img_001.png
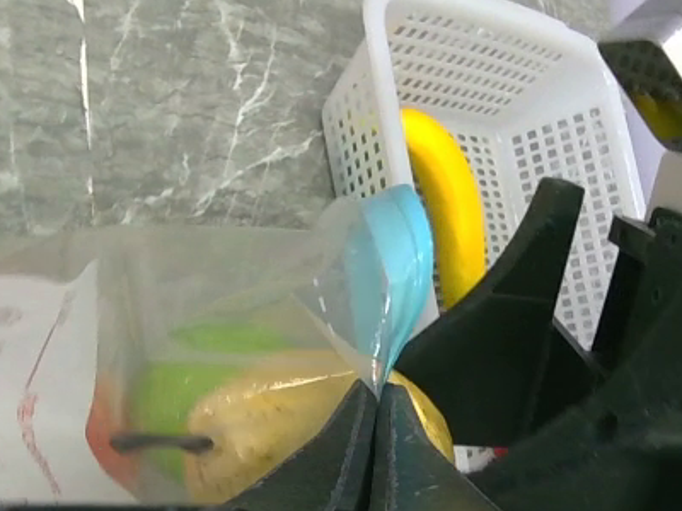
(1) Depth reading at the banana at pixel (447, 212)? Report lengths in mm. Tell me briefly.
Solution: It's about 485 mm away.
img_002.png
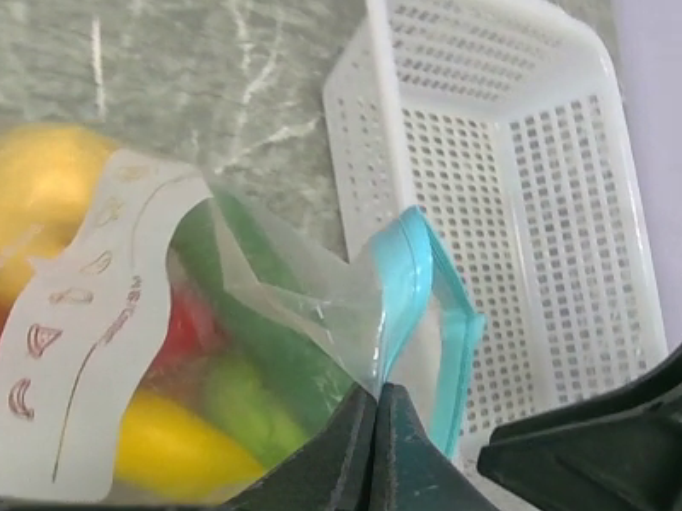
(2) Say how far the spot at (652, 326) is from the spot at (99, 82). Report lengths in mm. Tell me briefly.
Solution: Roughly 426 mm.
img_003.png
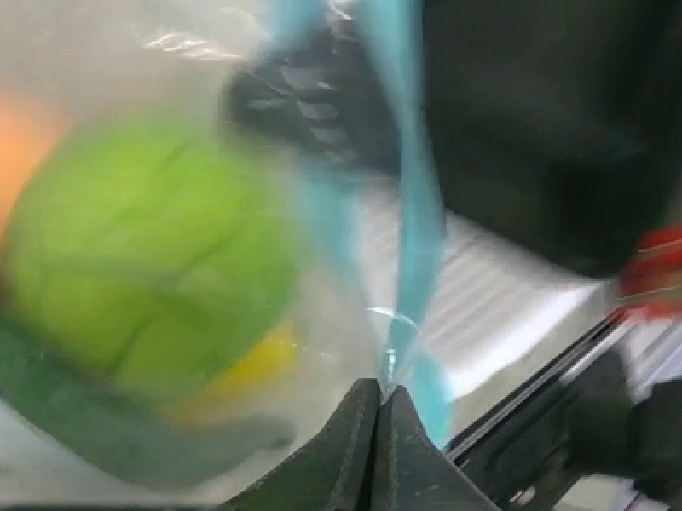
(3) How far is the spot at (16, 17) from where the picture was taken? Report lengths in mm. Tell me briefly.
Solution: Around 317 mm.
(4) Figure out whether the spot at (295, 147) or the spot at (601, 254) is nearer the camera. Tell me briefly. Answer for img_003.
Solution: I'd say the spot at (601, 254).
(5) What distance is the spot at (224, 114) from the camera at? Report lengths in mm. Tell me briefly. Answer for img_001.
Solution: It's about 425 mm away.
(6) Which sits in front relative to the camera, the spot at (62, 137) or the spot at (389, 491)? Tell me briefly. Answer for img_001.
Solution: That would be the spot at (389, 491).
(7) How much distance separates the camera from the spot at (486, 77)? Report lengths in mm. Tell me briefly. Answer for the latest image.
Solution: The spot at (486, 77) sits about 120 mm away.
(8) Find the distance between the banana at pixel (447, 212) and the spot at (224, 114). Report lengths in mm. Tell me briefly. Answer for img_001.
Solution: Around 168 mm.
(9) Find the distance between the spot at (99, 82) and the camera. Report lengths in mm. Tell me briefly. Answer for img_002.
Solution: The depth is 385 mm.
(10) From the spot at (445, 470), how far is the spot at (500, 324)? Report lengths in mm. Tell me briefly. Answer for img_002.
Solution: Straight line: 467 mm.
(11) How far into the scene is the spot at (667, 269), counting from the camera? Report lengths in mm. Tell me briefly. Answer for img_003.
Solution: It's about 105 mm away.
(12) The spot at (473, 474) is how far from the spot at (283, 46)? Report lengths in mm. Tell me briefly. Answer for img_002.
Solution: Straight line: 325 mm.
